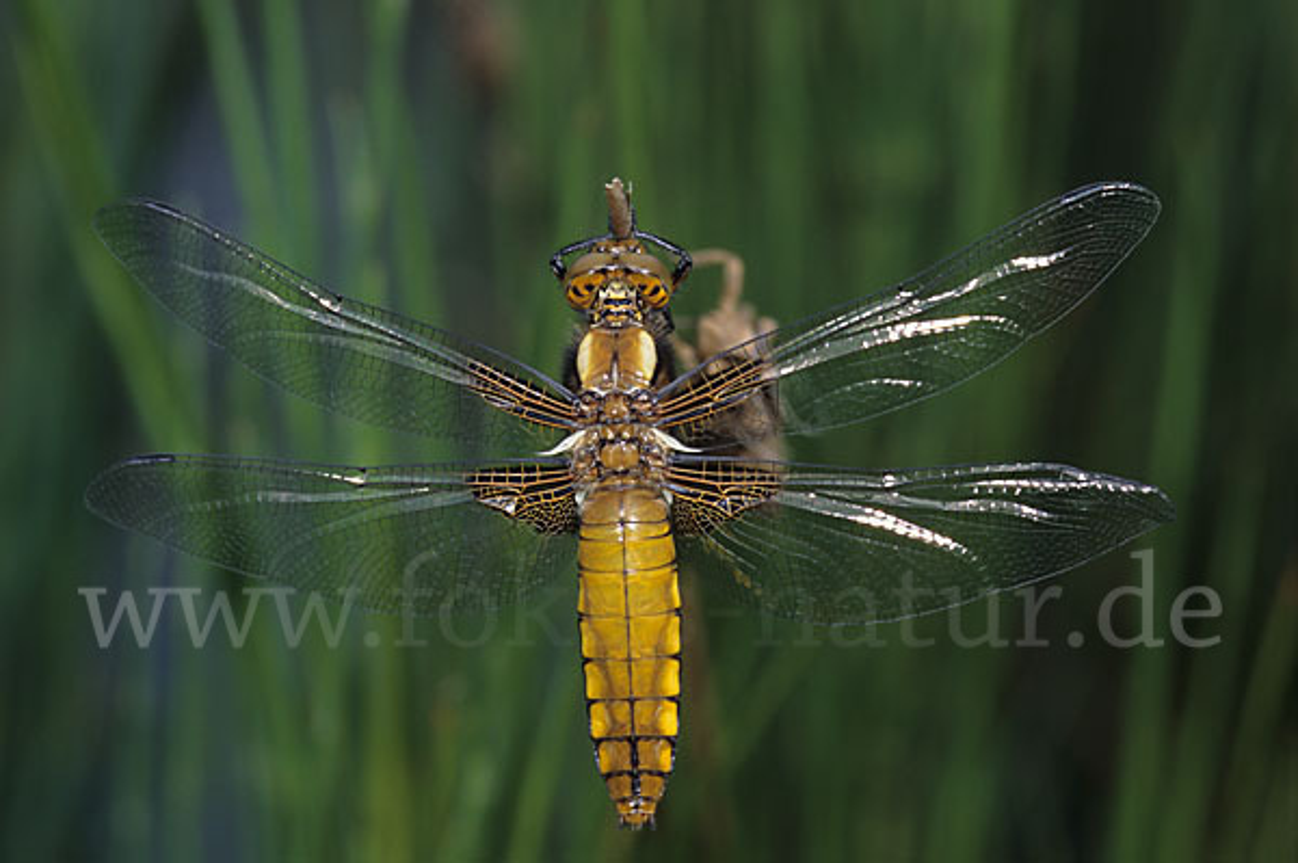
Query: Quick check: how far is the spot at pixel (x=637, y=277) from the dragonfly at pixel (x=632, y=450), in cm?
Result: approx 1.2 cm
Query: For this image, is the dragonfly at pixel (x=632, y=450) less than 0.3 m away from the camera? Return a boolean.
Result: true
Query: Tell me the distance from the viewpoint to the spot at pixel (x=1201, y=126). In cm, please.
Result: Close to 16.3 cm.
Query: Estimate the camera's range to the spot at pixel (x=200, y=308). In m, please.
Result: It's about 0.129 m away.
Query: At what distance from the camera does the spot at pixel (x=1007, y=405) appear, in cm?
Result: 16.1 cm or so.
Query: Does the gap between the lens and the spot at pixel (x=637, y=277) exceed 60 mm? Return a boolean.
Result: true
